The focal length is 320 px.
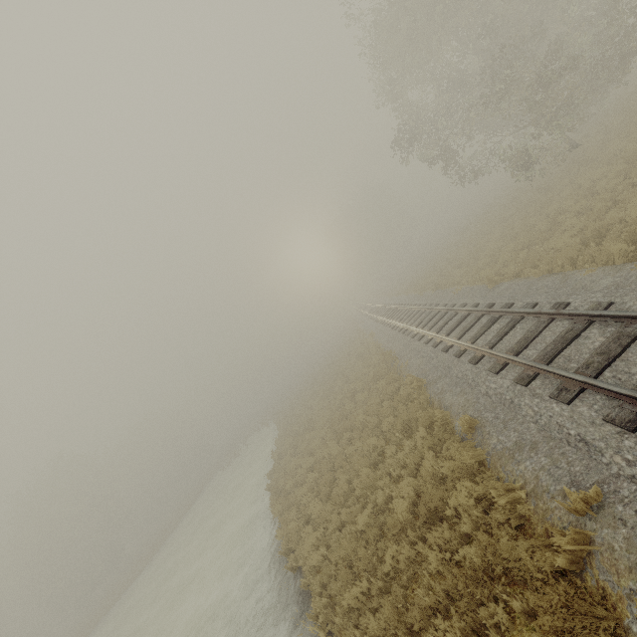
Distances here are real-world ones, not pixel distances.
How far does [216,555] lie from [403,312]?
19.7 m

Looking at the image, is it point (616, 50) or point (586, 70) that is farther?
point (586, 70)

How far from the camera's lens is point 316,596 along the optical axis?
7.54 meters

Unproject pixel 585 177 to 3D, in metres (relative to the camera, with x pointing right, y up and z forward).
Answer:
(12.42, 6.54, 14.80)

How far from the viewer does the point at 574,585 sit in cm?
409

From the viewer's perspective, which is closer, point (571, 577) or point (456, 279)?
point (571, 577)

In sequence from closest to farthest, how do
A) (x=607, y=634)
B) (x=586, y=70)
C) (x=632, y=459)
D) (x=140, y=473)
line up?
(x=607, y=634) → (x=632, y=459) → (x=586, y=70) → (x=140, y=473)

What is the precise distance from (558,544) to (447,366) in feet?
23.3

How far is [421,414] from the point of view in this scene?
1020 centimetres

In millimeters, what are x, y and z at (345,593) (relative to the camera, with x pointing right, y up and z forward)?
(578, -5812, 6727)

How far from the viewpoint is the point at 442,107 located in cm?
2256

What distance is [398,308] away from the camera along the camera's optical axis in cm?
2689

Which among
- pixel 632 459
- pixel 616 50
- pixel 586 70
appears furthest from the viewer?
pixel 586 70

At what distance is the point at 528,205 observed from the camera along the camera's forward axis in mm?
19719

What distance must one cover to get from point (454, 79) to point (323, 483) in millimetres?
26262

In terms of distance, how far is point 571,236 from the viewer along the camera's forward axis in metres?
12.1

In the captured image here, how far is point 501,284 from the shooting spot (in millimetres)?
13047

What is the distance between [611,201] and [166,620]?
28.5 meters

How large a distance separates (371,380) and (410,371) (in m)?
4.42

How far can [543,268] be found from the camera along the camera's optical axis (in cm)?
1078

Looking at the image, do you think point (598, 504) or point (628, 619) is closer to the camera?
point (628, 619)
